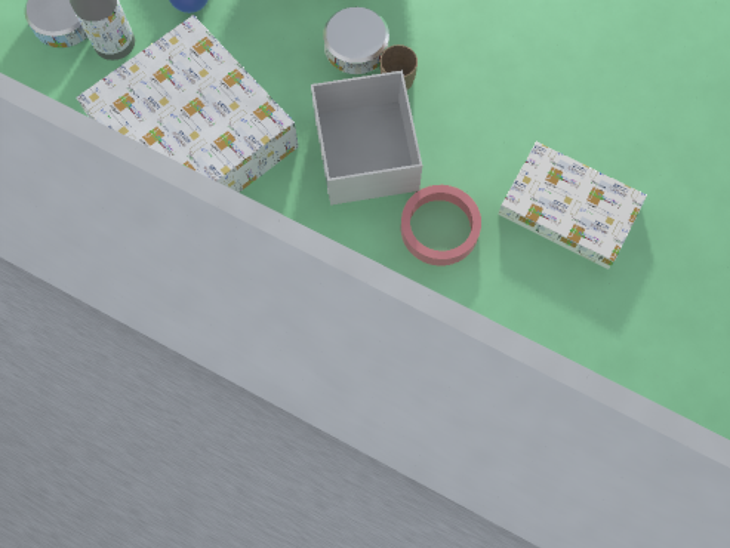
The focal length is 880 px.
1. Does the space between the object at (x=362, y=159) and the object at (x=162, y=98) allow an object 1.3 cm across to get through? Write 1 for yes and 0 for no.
1
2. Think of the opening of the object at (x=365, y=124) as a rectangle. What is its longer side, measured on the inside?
12.4 cm.
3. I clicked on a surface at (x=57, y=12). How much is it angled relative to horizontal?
0°.
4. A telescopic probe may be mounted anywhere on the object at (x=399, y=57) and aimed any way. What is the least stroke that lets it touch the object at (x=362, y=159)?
0.9 cm.
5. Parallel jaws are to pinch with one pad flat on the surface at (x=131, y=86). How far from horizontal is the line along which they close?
90°.
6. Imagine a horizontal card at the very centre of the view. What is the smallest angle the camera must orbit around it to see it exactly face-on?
19°.
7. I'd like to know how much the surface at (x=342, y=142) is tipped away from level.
0°.
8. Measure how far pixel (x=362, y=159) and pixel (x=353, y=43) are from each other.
15.1 cm.
